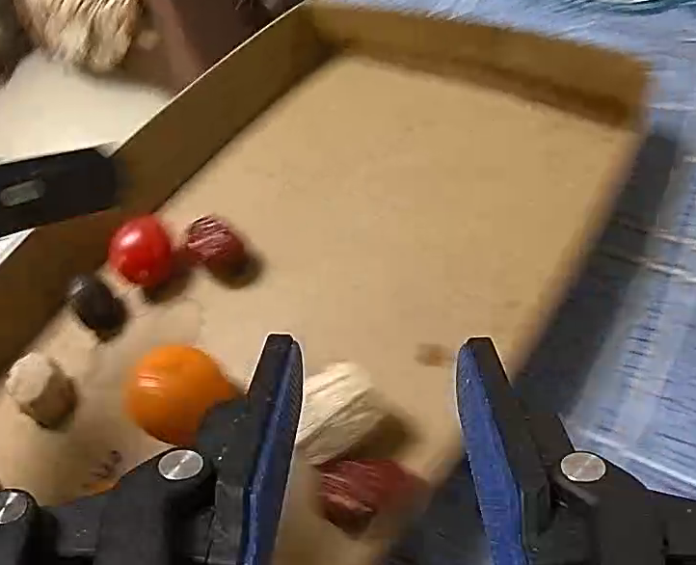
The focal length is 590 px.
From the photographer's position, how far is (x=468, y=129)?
0.262m

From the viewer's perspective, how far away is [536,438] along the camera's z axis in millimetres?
89

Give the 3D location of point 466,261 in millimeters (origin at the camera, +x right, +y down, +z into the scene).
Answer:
(44, -7, 219)

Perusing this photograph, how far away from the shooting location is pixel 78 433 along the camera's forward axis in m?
0.215

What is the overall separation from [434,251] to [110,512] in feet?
0.571

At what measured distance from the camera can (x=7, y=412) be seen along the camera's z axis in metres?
0.232

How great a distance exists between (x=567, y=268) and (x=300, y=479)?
106 mm

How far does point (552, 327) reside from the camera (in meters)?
0.195

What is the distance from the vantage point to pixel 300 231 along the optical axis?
249 millimetres

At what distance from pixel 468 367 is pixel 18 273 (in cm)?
22.4

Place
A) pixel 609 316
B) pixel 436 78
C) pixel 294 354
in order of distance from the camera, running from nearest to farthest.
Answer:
pixel 294 354
pixel 609 316
pixel 436 78

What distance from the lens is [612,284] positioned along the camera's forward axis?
19.8 cm

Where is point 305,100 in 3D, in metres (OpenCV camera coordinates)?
(-0.024, -0.097, 0.306)

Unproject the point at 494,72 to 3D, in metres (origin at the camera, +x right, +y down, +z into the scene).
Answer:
(0.069, -0.099, 0.263)

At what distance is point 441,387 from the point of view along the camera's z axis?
0.191 m

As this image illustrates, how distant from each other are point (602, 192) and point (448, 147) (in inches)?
3.60

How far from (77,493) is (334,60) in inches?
10.30

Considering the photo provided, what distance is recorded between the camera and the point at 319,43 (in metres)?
0.322

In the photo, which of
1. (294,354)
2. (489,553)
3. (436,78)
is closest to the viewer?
(294,354)

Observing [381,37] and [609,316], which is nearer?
[609,316]

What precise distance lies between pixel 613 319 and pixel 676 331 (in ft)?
0.075

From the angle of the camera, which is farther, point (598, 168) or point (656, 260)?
point (598, 168)
